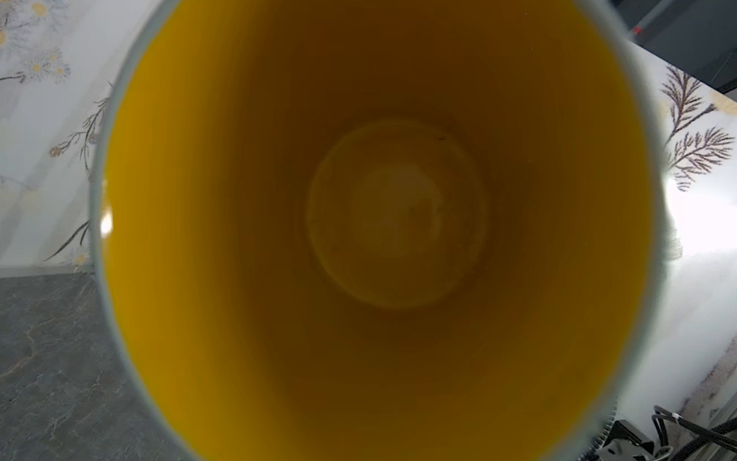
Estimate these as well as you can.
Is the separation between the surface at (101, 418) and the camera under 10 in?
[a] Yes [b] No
b
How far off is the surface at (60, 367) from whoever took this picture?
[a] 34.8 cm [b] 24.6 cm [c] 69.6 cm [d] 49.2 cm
d
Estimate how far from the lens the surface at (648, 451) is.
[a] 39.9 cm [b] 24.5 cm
a
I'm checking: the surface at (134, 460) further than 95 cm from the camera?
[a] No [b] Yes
a
